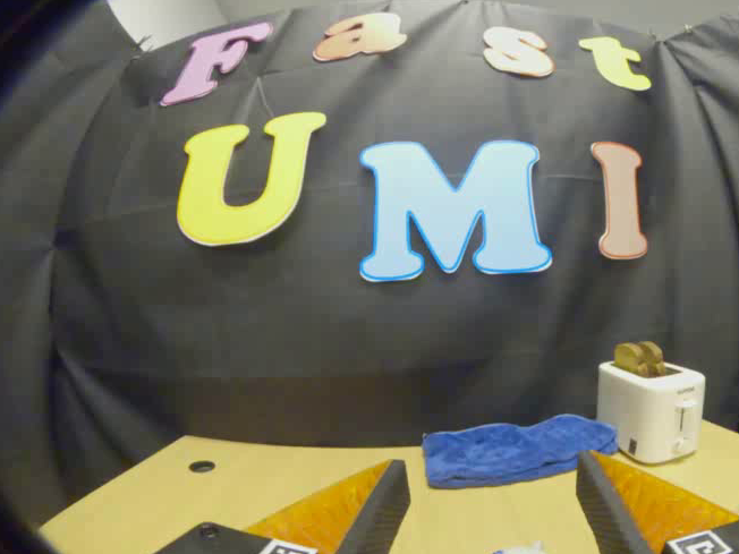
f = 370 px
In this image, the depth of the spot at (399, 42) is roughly 84.5 centimeters.
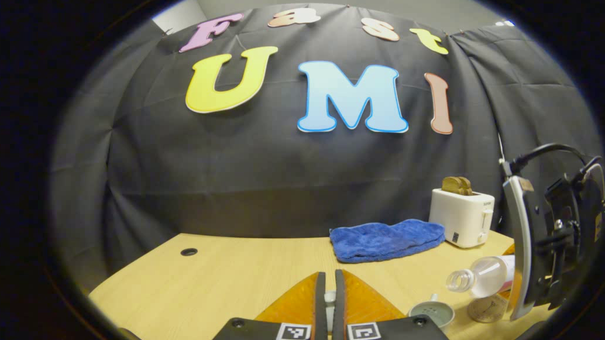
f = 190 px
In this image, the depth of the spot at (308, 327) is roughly 5.4 centimeters.
